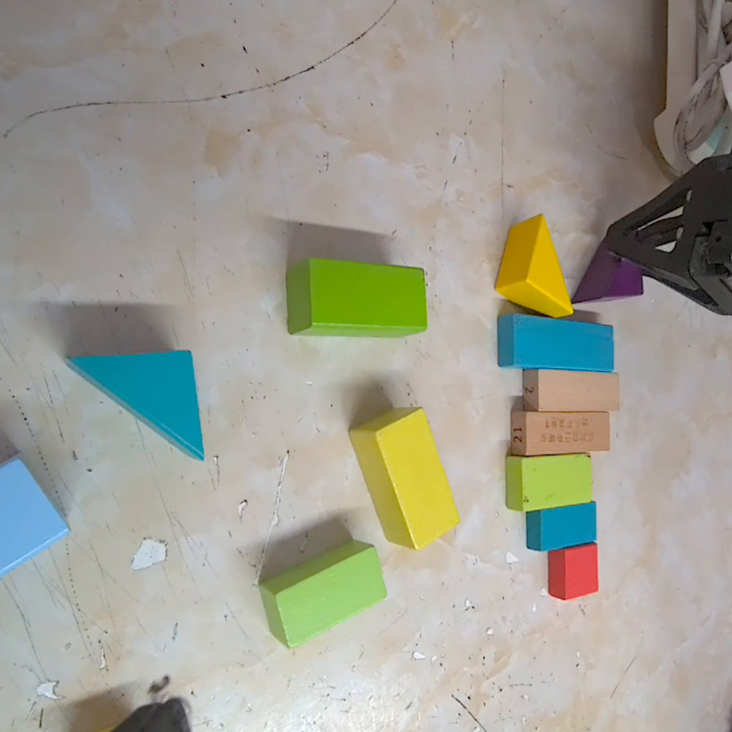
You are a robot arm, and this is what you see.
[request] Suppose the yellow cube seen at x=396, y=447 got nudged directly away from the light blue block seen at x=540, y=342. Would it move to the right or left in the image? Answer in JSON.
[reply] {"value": "left"}
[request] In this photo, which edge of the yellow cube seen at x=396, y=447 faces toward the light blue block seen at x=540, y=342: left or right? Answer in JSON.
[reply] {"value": "right"}
